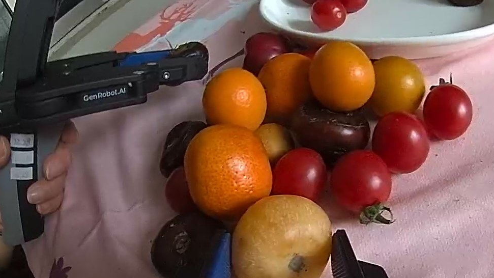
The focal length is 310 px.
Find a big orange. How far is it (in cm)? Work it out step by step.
Pixel: (228, 169)
Edges: (187, 182), (268, 159)
Size in the image = √((268 - 187)² + (182 - 159)²) = 84 px
Actual size ≈ 3.8 cm
Distance from the camera = focal length × actual size / size in the image = 310 × 3.8 / 84 = 14.0 cm
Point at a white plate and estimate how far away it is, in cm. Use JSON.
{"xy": [406, 18], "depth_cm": 24.2}
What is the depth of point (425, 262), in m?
0.120
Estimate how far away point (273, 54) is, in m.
0.217
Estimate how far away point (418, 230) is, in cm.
13.1
